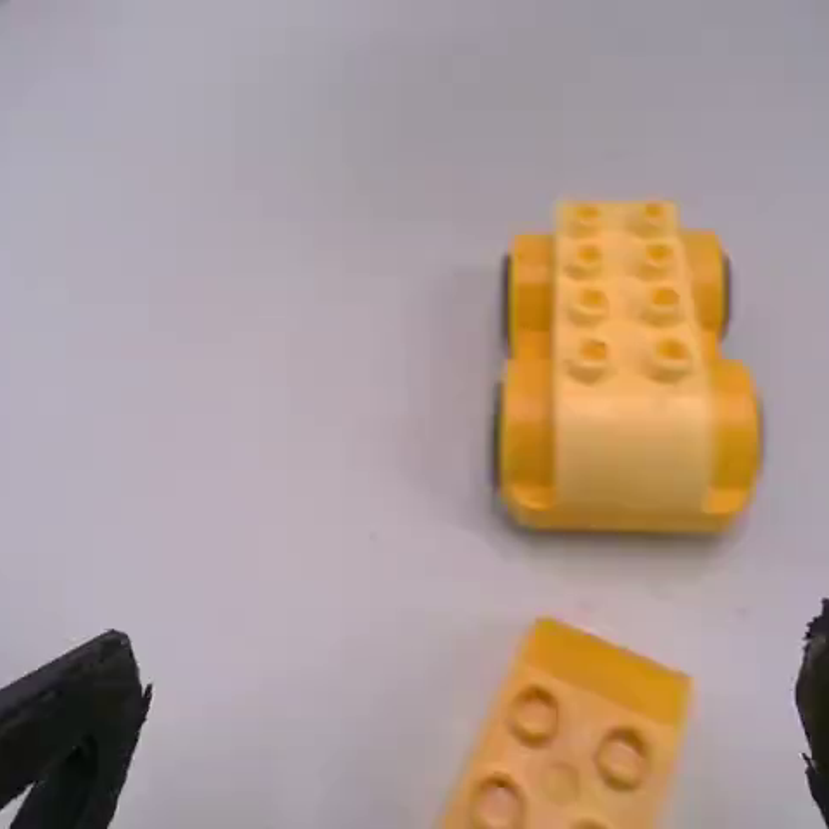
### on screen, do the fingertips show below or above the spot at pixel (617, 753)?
Above.

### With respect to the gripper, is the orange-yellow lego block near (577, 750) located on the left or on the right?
Right.

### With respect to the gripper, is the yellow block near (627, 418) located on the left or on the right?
Right.

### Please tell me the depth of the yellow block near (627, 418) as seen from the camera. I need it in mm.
137 mm.

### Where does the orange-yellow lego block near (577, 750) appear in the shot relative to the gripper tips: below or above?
Below.

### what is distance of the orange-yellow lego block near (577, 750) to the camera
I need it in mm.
117 mm.

